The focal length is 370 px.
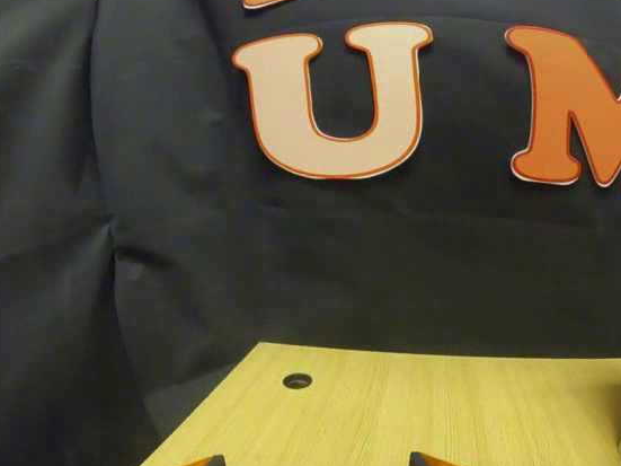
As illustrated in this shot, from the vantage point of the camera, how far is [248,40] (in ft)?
1.729

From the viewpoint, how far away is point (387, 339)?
61.3 cm

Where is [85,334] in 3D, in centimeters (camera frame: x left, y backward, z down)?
(37.9, -49.4, 16.9)

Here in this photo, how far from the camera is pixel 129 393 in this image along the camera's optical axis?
1.888ft

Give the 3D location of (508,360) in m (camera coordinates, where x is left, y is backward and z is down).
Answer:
(-0.367, -0.548, 0.246)

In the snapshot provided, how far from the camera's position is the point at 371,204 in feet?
1.832

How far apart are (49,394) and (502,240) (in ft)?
2.469

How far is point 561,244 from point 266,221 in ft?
1.631

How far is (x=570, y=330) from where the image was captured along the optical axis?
51.2 cm

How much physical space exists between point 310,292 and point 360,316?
0.100 metres

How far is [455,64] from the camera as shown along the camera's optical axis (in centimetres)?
46.2

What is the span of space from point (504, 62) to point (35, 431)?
925 mm

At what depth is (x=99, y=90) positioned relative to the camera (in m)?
0.481

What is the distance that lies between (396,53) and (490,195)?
0.933ft

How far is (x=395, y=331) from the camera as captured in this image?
0.605 m

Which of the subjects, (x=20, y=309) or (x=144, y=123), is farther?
(x=144, y=123)

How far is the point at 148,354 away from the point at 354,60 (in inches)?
27.74

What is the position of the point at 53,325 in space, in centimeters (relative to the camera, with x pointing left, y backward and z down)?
(39.1, -42.8, 13.3)

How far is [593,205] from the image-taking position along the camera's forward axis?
458 mm

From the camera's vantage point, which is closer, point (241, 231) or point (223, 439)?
point (223, 439)
